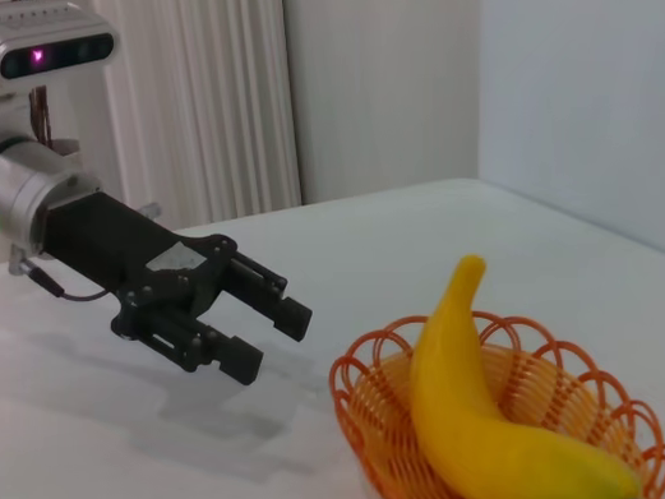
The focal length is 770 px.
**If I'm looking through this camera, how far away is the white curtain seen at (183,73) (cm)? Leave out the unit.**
183

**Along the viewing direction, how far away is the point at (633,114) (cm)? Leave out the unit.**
60

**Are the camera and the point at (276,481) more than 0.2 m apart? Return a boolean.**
True

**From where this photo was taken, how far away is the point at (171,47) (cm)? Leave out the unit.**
180

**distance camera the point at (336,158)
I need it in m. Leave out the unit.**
1.78

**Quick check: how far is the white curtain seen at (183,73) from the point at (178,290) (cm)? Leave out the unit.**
154

